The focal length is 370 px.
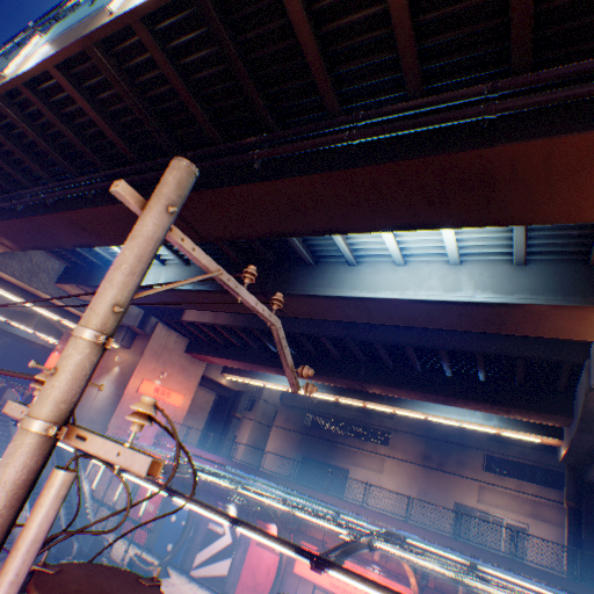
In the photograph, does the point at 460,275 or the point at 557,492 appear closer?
the point at 460,275

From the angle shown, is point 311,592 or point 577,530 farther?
point 577,530

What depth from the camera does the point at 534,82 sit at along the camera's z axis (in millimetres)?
6106

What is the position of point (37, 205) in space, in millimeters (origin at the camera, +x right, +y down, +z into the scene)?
(-10391, -3617, 15600)

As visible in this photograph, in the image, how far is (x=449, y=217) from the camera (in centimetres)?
797

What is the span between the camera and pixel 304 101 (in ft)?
27.8

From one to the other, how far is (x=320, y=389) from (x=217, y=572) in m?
14.0

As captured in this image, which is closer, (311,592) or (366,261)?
(366,261)

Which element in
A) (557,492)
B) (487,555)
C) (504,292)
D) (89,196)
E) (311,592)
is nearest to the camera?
(504,292)

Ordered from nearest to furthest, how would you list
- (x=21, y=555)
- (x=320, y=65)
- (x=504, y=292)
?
1. (x=21, y=555)
2. (x=320, y=65)
3. (x=504, y=292)

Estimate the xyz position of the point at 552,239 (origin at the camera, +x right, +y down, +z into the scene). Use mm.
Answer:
(6809, -1505, 9646)

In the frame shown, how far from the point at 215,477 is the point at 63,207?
37.3 feet

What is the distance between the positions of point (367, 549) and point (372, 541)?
0.97 ft

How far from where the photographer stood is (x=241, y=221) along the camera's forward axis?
422 inches

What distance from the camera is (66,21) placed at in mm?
11225

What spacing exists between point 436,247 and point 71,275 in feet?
71.5

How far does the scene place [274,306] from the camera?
411 cm

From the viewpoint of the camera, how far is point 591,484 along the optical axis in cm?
2252

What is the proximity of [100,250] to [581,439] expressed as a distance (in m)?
25.5

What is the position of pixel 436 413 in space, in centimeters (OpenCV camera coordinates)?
(974, 812, 2497)

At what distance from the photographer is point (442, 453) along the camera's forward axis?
1481 inches

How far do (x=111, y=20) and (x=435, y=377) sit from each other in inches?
800

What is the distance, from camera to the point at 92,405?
28.6m
